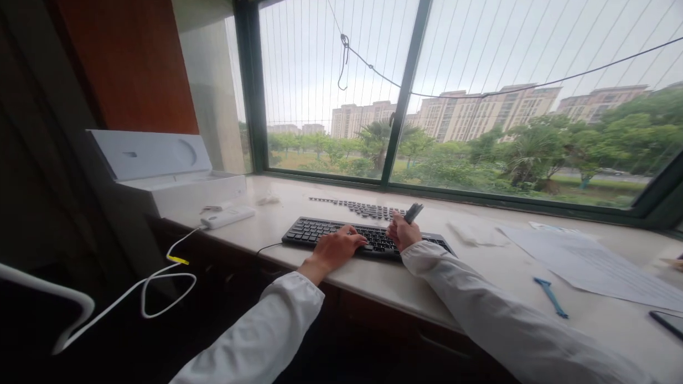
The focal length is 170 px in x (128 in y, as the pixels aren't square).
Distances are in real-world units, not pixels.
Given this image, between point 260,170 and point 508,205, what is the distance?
4.755 feet

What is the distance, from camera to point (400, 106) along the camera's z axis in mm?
819

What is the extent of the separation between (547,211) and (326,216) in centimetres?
97.1

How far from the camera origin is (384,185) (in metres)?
0.965

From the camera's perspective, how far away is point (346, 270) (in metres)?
0.364

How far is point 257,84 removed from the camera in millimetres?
1004

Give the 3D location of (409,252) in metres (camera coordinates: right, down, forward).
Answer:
(0.132, 0.156, 0.351)

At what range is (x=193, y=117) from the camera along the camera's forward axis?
0.697 metres

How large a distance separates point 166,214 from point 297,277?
59.9 centimetres

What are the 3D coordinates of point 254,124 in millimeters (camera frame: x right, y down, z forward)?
(-595, -616, 1119)

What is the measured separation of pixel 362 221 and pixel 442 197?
1.879 ft

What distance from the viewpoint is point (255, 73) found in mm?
972

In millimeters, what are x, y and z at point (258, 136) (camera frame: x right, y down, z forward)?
(-582, -517, 1154)

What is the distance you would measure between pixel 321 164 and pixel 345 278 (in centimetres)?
637.0

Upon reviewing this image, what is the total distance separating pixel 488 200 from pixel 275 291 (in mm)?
1029

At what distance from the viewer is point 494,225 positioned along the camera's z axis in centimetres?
64.3

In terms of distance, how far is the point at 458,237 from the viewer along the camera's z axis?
1.787ft

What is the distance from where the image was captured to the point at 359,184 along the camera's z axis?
98.9 cm
